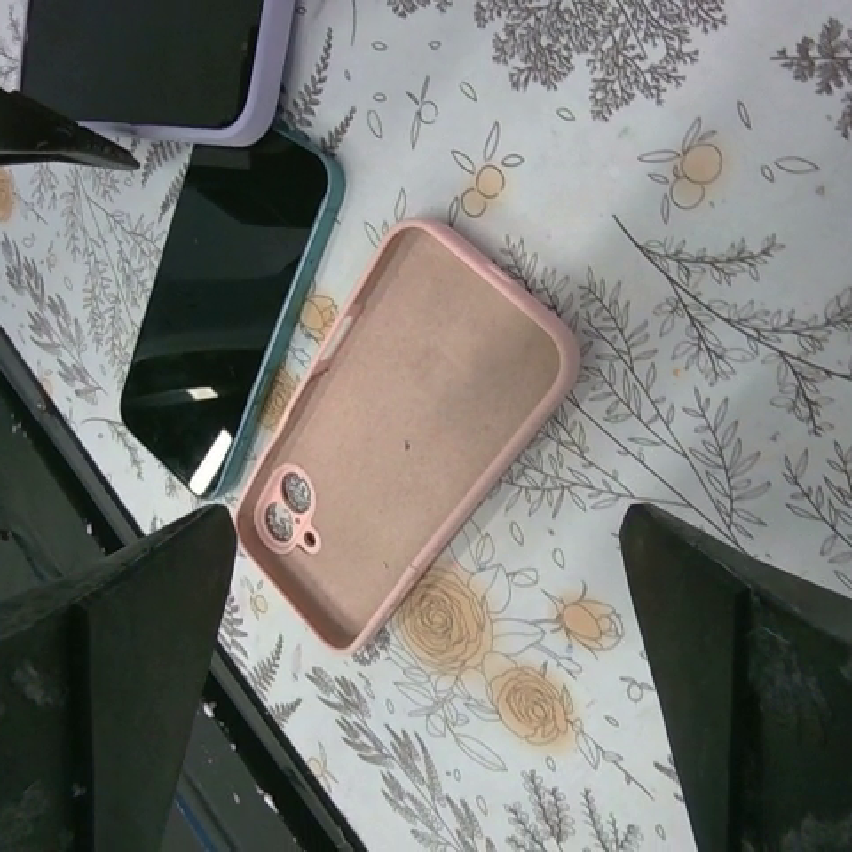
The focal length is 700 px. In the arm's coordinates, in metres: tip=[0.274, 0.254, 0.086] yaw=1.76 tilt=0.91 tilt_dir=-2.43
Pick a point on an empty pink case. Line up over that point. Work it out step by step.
Empty pink case: at (418, 418)
Going straight down, the gripper lands at: (558, 472)
Offset right in the picture ≈ -0.047 m
Offset up in the picture ≈ 0.015 m
Picture right, in the arm's axes = (cos(yaw), sin(yaw)) = (cos(1.76), sin(1.76)) = (-0.188, 0.982)
Picture up, in the arm's axes = (-sin(yaw), cos(yaw)) = (-0.982, -0.188)
Move = offset right × picture right + offset up × picture up = -0.047 × (-0.188, 0.982) + 0.015 × (-0.982, -0.188) = (-0.006, -0.049) m
New position = tip + move = (0.274, 0.254) + (-0.006, -0.049) = (0.268, 0.205) m
Length of the move = √((-0.006)² + (-0.049)²) = 0.049 m
Lined up before the move (within 0.02 m)? 0.049 ≥ 0.02, so no
